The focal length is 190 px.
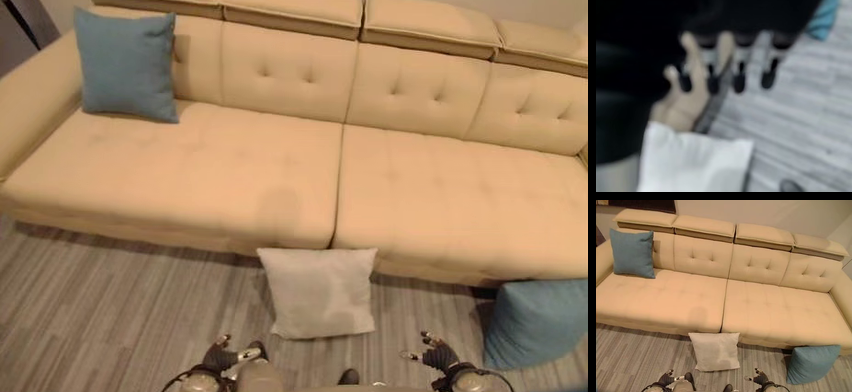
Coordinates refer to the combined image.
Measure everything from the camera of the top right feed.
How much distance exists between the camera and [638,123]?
0.06 metres

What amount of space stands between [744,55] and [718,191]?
0.38m

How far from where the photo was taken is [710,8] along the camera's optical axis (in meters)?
0.07

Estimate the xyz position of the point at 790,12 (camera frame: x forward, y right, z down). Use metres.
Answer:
(0.079, 0.026, -0.032)

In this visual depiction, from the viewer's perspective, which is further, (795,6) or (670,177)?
(670,177)

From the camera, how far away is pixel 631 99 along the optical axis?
59mm

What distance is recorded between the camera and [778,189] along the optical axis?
1.674ft

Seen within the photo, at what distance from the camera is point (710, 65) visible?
0.461ft

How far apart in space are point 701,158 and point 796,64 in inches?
18.11

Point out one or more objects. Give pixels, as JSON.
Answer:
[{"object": "floor-level blue cushion", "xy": [826, 17]}, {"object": "white cushion", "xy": [691, 190]}]

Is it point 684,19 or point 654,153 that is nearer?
point 684,19

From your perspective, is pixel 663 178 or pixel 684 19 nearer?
pixel 684 19

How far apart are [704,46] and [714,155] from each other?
0.37 m

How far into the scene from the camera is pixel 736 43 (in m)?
0.13

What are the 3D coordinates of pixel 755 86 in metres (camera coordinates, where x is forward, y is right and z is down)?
(0.675, 0.111, -0.031)

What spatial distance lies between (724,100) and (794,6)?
2.025 ft

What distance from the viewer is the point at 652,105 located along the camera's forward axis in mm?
64

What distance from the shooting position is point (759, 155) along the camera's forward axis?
0.57 meters
